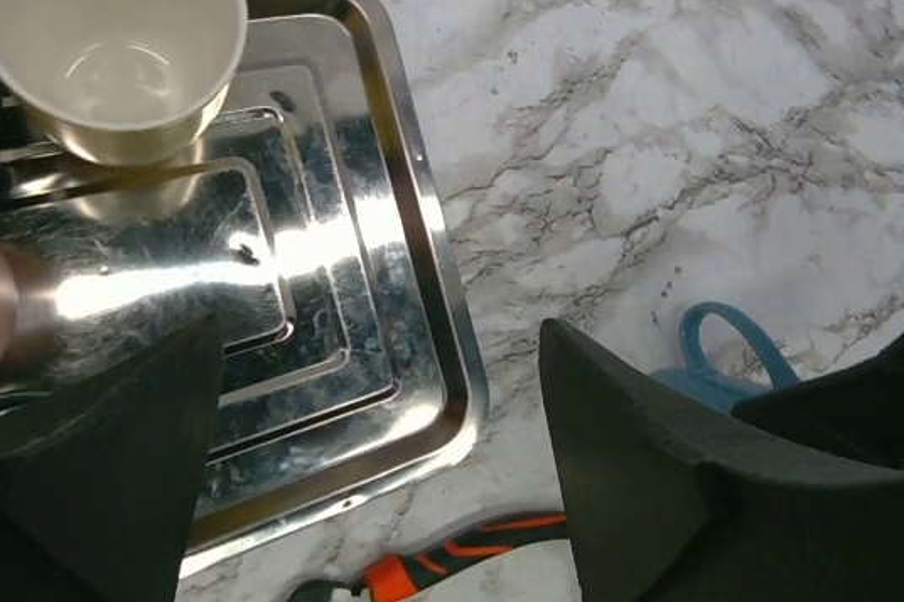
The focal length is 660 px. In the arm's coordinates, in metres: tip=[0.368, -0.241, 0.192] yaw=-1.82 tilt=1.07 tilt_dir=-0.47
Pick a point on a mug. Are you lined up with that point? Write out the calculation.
Mug: at (107, 4)
Spot straight below the gripper: (254, 341)
Offset right in the image ≈ -0.069 m
Offset up in the image ≈ 0.126 m
Image right, in the arm's axes = (cos(yaw), sin(yaw)) = (cos(-1.82), sin(-1.82)) = (-0.247, -0.969)
Image up, in the arm's axes = (-sin(yaw), cos(yaw)) = (0.969, -0.247)
Move = offset right · image right + offset up · image up = -0.069 · (-0.247, -0.969) + 0.126 · (0.969, -0.247) = (0.139, 0.036) m
Goal = tip + move = (0.368, -0.241) + (0.139, 0.036) = (0.507, -0.205) m
Distance to move = √(0.139² + 0.036²) = 0.144 m
Lined up (within 0.02 m)? 0.144 ≥ 0.02, so no
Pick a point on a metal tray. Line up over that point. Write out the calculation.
Metal tray: at (294, 225)
Spot straight below the gripper: (254, 341)
Offset right in the image ≈ 0.018 m
Offset up in the image ≈ 0.056 m
Image right, in the arm's axes = (cos(yaw), sin(yaw)) = (cos(-1.82), sin(-1.82)) = (-0.247, -0.969)
Image up, in the arm's axes = (-sin(yaw), cos(yaw)) = (0.969, -0.247)
Move = offset right · image right + offset up · image up = 0.018 · (-0.247, -0.969) + 0.056 · (0.969, -0.247) = (0.050, -0.031) m
Goal = tip + move = (0.368, -0.241) + (0.050, -0.031) = (0.418, -0.272) m
Distance to move = √(0.050² + (-0.031)²) = 0.059 m
Already lined up (within 0.02 m)? 0.059 ≥ 0.02, so no
